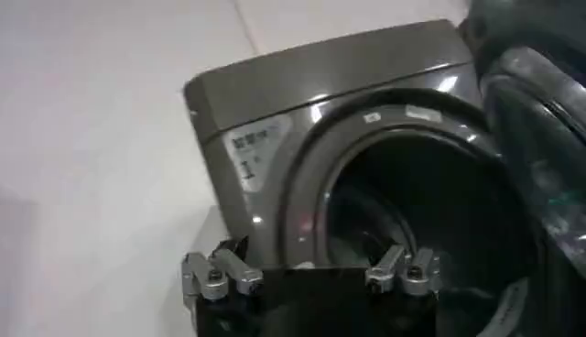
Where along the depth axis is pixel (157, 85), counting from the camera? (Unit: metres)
1.585 m
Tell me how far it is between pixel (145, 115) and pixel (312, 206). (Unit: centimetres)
131.0 cm
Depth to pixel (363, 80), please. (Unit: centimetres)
63.2 cm
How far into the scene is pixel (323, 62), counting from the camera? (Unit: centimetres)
63.3 cm
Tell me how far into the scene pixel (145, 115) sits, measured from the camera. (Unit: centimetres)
151.0 cm
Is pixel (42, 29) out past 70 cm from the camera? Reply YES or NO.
YES
